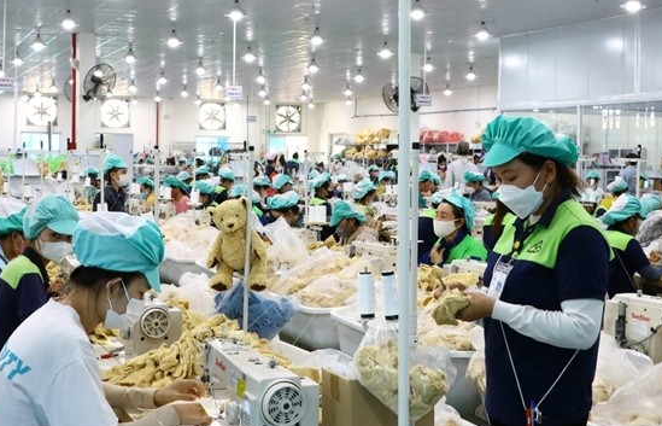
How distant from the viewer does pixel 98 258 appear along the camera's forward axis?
209cm

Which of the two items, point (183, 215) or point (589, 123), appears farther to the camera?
point (589, 123)

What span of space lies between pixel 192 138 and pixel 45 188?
20.1m

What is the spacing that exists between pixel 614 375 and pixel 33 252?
230cm

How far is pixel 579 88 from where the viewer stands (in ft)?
45.3

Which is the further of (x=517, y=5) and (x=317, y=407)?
(x=517, y=5)

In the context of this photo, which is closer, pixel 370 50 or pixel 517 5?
pixel 517 5

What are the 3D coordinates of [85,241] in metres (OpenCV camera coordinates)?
(-0.62, 0.07, 2.10)

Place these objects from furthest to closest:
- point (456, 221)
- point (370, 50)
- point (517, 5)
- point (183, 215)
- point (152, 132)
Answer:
point (152, 132) → point (370, 50) → point (517, 5) → point (183, 215) → point (456, 221)

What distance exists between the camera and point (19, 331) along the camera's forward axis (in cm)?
200

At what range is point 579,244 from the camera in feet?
7.23

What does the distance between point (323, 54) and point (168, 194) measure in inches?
340

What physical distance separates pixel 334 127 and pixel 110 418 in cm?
2828

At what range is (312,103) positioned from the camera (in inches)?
1183

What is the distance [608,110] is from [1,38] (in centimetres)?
1119

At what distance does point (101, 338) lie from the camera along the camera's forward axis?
385 cm

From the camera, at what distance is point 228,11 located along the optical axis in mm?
12738

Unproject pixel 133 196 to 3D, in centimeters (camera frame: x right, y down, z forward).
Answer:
(-218, -19, 917)

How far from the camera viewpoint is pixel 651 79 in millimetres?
12533

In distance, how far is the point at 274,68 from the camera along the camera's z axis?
19631mm

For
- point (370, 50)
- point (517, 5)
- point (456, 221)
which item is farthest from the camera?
point (370, 50)

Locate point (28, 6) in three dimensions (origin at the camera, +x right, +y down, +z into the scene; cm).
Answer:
(-454, -309, 1247)

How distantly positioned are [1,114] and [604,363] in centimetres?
2757
